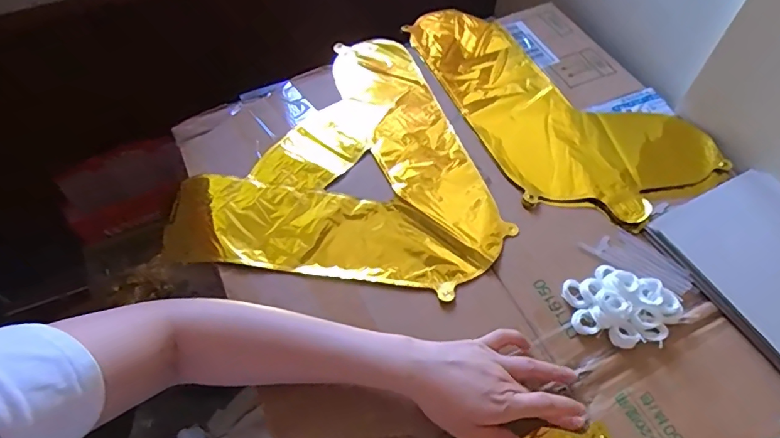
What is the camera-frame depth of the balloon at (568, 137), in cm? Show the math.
Edge pixels: (403, 27), (714, 185)
Physical size across the view ~ 44.3 cm
Size in pixels = sqrt((714 - 403)**2 + (185 - 27)**2) = 349 px
Focal length ~ 490 px
Distance from the camera = focal length * physical size / size in pixels = 490 * 44.3 / 349 = 62.2 cm
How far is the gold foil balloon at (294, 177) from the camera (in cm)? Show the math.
Edge pixels: (165, 227), (517, 227)
Physical size across the view ~ 42.6 cm
Size in pixels = 517 - 165 = 352 px
Distance from the camera = focal length * physical size / size in pixels = 490 * 42.6 / 352 = 59.3 cm
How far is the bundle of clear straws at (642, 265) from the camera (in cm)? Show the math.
Edge pixels: (579, 242), (682, 296)
Physical size across the view ~ 11.6 cm
Size in pixels = sqrt((682 - 579)**2 + (296 - 242)**2) = 116 px
Distance from the camera = focal length * physical size / size in pixels = 490 * 11.6 / 116 = 49.0 cm
